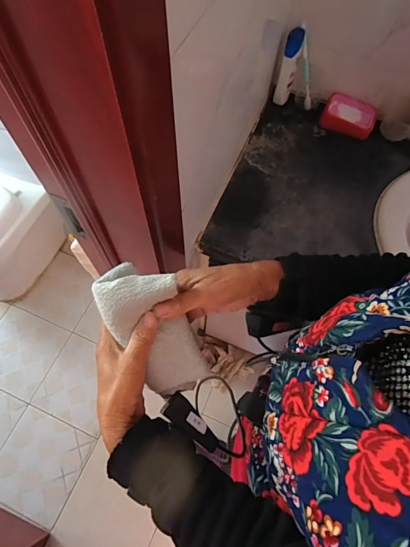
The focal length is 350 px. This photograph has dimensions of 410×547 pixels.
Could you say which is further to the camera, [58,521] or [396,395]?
[58,521]

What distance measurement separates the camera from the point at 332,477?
221 mm

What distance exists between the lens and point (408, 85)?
821mm

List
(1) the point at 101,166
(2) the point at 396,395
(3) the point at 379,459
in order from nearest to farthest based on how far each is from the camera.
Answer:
1. (3) the point at 379,459
2. (2) the point at 396,395
3. (1) the point at 101,166

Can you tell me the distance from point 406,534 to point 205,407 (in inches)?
48.72

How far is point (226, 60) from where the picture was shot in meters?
0.888

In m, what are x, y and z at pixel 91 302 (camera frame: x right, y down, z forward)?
(-0.474, 0.121, 1.473)

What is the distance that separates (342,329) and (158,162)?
0.258 metres

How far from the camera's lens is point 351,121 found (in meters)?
0.869

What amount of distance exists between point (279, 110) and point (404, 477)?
2.976ft

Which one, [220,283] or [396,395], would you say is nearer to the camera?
[396,395]

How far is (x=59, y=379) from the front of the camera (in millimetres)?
1354

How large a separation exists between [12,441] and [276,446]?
50.70 inches

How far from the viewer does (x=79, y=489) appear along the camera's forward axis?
120.5 cm

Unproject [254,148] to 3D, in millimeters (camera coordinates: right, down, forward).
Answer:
(118, -299, 847)

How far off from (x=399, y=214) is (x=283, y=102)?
0.407m

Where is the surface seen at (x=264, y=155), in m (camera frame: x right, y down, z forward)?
(0.142, -0.280, 0.839)

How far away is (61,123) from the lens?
1.090 ft

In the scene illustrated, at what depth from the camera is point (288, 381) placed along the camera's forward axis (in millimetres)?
314

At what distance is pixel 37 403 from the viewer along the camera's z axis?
4.343 feet

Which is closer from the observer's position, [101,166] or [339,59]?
[101,166]

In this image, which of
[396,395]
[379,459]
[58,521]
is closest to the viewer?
[379,459]

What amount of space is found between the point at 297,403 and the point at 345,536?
10.0cm
